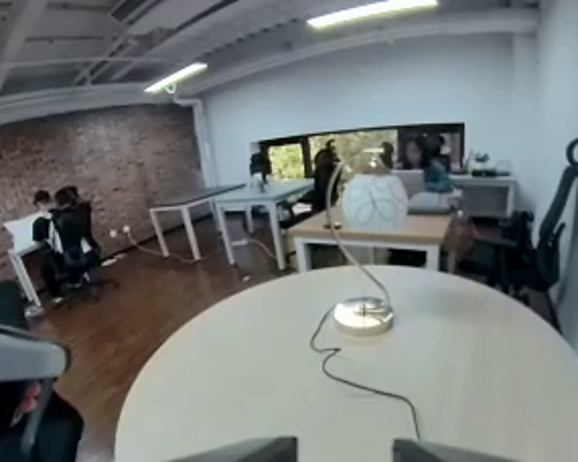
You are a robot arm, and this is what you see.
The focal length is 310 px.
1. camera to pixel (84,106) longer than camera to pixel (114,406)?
yep
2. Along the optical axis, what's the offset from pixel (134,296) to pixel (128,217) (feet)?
about 6.3 feet
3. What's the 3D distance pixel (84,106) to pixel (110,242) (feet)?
about 6.7 feet
